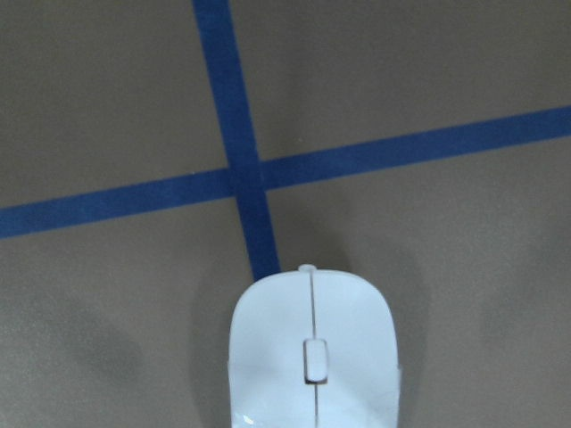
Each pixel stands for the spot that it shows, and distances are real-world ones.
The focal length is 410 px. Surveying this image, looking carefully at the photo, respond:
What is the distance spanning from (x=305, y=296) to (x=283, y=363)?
23mm

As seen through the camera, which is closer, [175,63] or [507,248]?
[175,63]

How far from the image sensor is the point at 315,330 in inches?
5.28

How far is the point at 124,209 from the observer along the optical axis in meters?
0.138

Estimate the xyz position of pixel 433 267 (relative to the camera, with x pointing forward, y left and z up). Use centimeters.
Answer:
(15.0, -5.3, -1.9)

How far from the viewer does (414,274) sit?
0.150 meters

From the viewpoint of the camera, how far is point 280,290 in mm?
134

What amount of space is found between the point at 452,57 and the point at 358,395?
112 millimetres

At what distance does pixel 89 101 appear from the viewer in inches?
5.01

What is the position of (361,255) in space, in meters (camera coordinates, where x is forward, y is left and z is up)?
(0.147, -0.027, -0.014)

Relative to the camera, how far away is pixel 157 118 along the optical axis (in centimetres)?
12.9

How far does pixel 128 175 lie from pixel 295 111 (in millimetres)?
58

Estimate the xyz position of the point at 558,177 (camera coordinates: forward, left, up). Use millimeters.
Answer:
(146, -96, 13)

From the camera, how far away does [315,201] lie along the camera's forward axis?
14.1cm

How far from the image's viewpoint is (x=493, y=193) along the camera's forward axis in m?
0.145

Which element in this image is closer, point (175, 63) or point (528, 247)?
point (175, 63)

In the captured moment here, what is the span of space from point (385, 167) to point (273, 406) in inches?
3.43

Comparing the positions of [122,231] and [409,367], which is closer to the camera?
[122,231]

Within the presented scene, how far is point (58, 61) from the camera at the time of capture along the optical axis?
0.403 ft

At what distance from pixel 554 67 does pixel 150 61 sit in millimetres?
128

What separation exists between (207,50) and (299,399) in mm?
114
